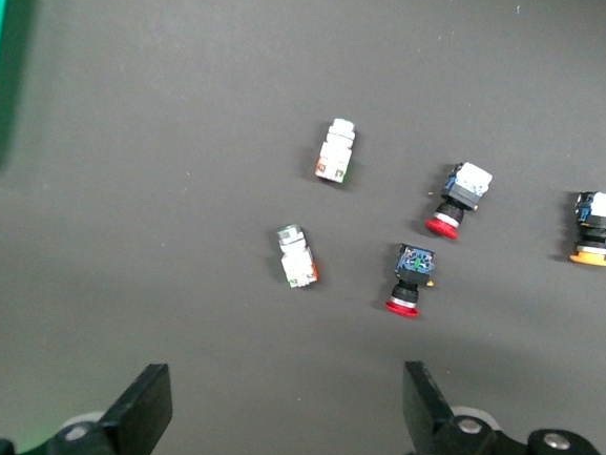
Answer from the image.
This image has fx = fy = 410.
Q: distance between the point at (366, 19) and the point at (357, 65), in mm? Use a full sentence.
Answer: The vector from the point at (366, 19) to the point at (357, 65) has a length of 47 millimeters.
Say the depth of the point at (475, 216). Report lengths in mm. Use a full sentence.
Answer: From the lens, the point at (475, 216) is about 451 millimeters away.
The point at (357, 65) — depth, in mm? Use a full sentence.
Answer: The distance from the camera to the point at (357, 65) comes out to 437 millimeters.
